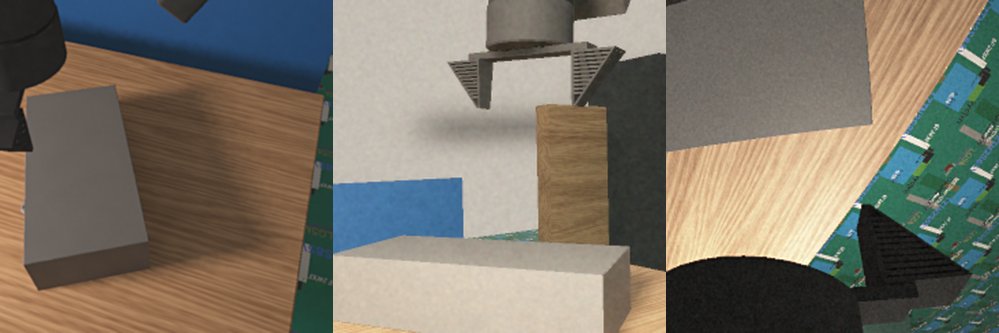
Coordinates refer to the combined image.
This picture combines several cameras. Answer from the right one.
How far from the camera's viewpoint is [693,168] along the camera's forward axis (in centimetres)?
35.9

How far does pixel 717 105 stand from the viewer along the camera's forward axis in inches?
9.79

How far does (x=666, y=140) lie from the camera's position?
0.264m

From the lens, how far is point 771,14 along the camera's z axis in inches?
8.27

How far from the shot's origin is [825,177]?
380mm

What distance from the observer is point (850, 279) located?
1859mm

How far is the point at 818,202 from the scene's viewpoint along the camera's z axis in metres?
0.402
